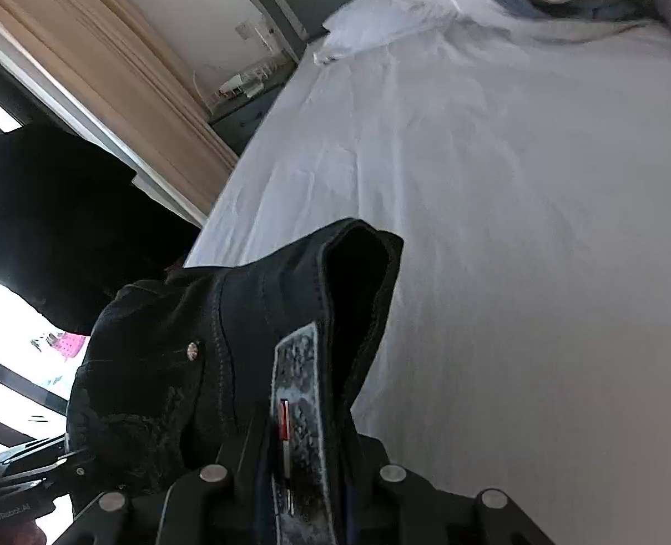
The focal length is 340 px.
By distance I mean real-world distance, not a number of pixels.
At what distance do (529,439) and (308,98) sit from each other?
0.816 metres

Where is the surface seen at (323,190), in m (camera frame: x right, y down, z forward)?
(-0.014, -0.108, 0.443)

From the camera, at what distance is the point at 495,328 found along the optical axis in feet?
0.725

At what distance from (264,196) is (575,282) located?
0.440 m

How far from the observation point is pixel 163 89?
137.8cm

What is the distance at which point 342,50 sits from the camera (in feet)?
3.157

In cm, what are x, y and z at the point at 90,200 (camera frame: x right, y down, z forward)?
(-72.0, -24.9, 82.4)

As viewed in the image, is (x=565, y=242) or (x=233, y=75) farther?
(x=233, y=75)

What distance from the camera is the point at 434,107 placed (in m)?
0.454

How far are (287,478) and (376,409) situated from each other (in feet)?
0.496

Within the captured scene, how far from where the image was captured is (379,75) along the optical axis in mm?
658

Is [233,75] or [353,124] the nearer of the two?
[353,124]

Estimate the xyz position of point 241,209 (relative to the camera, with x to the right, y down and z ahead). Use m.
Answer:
(-0.150, -0.105, 0.535)

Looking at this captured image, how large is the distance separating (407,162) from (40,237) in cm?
93.3

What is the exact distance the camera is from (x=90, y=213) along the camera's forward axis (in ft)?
2.676

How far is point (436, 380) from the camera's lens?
0.218m

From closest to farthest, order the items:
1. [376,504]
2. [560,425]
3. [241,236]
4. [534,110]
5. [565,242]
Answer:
[376,504] < [560,425] < [565,242] < [534,110] < [241,236]

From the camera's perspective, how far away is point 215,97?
69.94 inches

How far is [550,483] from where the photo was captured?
140 mm

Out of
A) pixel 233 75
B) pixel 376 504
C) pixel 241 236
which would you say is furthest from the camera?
pixel 233 75

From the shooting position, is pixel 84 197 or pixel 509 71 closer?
pixel 509 71

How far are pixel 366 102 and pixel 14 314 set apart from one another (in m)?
2.664

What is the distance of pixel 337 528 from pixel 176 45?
89.44 inches
